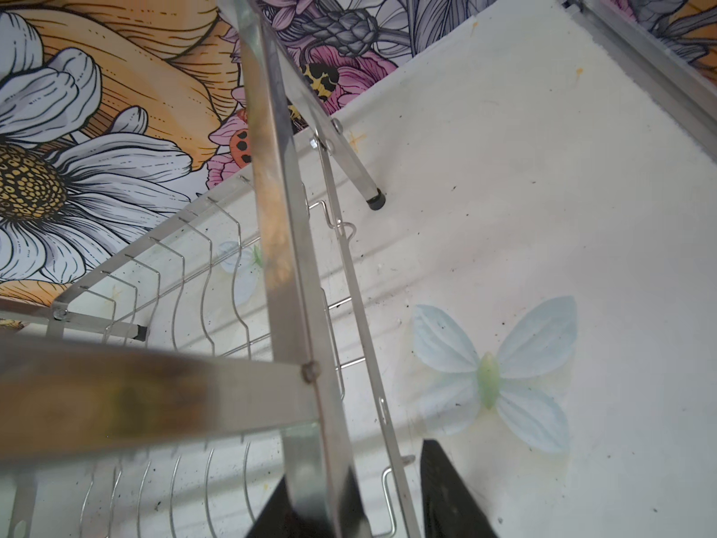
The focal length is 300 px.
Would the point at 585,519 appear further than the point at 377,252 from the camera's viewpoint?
No

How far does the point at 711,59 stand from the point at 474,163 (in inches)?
7.28

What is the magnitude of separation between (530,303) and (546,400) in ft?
0.182

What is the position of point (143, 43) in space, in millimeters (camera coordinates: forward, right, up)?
(266, -177, 174)

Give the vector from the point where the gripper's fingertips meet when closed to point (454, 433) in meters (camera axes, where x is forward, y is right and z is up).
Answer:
(0.094, 0.060, -0.044)

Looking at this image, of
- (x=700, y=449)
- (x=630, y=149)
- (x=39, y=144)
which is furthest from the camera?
(x=39, y=144)

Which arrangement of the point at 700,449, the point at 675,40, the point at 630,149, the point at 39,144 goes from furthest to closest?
the point at 39,144
the point at 675,40
the point at 630,149
the point at 700,449

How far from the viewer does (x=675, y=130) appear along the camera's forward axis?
0.189 metres

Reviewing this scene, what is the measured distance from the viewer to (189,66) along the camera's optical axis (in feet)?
0.944

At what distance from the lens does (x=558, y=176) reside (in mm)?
211

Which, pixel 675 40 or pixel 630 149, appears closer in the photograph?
pixel 630 149

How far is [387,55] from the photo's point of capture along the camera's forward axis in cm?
32.7

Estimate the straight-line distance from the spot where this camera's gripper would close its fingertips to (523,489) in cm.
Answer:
13.2

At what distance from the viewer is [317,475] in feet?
0.215

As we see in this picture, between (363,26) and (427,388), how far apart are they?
0.312 meters

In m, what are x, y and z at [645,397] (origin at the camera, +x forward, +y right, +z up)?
(0.153, 0.155, -0.065)

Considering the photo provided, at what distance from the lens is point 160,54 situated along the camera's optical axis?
27.5 centimetres

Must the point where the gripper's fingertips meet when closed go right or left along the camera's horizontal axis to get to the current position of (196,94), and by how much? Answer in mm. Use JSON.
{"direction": "left", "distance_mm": 159}

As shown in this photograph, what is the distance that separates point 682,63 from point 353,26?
0.910 ft

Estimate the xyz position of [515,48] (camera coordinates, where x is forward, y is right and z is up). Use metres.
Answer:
(0.262, 0.134, 0.175)

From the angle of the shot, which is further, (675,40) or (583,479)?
(675,40)

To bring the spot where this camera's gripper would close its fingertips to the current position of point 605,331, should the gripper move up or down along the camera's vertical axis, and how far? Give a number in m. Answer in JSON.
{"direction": "up", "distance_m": 0.021}

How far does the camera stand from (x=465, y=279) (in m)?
0.216

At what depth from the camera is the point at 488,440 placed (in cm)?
17.7

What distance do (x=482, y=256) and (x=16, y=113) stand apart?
410 mm

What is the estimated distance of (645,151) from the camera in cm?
19.2

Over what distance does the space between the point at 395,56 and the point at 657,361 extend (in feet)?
1.096
